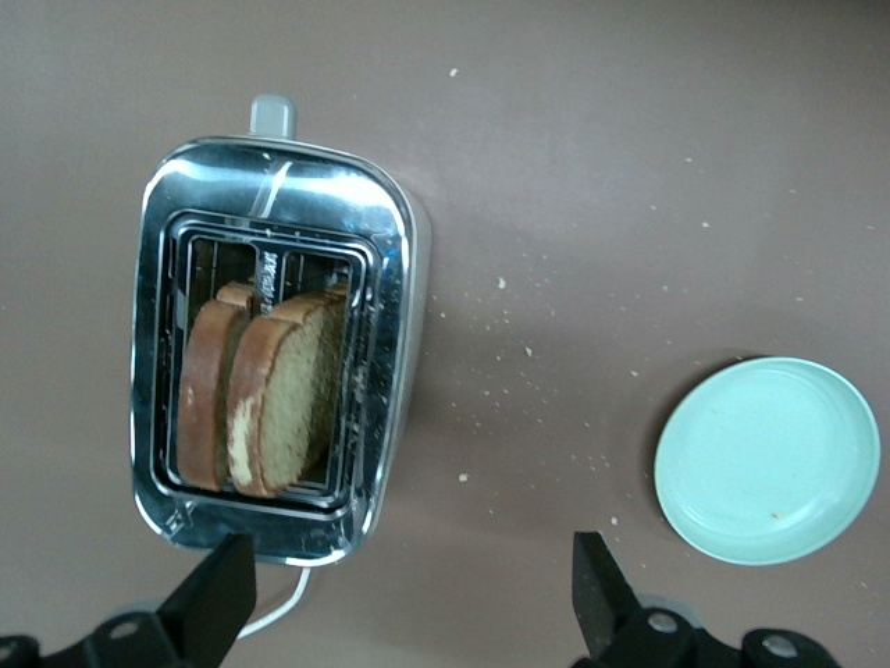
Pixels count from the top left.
Q1. Moving sideways, through which edge could the toaster leave the frame only after the longer trip: right or left?
A1. Right

Q2. Sideways bump of the toaster with the gripper: trailing edge is right or left, camera view?
A2. Right

